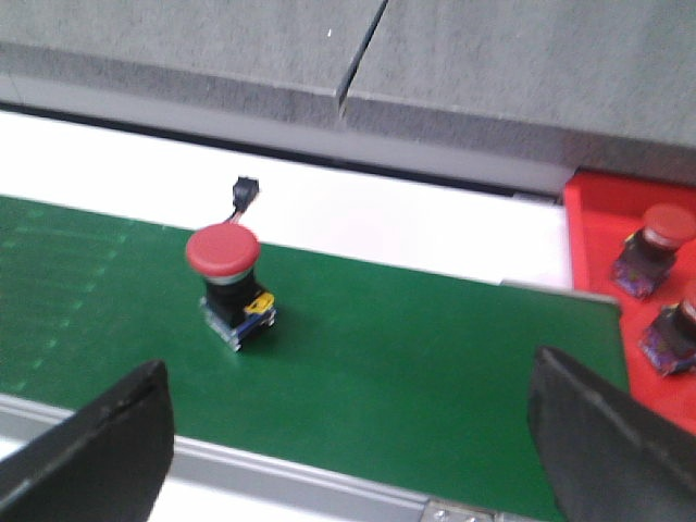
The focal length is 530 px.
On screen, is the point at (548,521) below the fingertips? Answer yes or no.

Yes.

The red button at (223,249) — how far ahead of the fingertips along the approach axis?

Roughly 0.156 m.

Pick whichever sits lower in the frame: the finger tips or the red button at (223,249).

The finger tips.

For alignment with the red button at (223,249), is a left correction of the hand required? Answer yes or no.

Yes.

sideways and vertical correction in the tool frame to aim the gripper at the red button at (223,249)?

Left 0.066 m / down 0.025 m.

